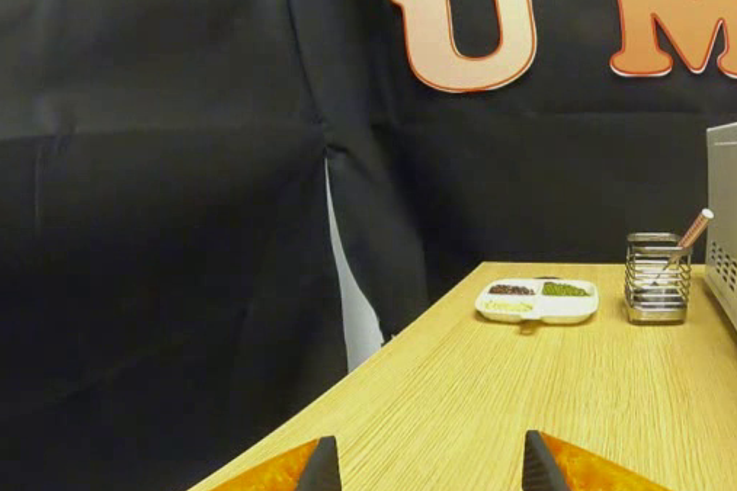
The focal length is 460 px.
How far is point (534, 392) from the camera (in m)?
0.377
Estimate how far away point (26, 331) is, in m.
0.434
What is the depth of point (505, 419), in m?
0.335
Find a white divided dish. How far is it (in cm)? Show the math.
Pixel: (535, 307)
Opposite edges: (477, 298), (598, 302)
Size in the image = √((598 − 477)² + (302 − 298)²) = 121 px
Physical size ≈ 16.7 cm
Depth = focal length × physical size / size in the image = 460 × 16.7 / 121 = 63.5 cm
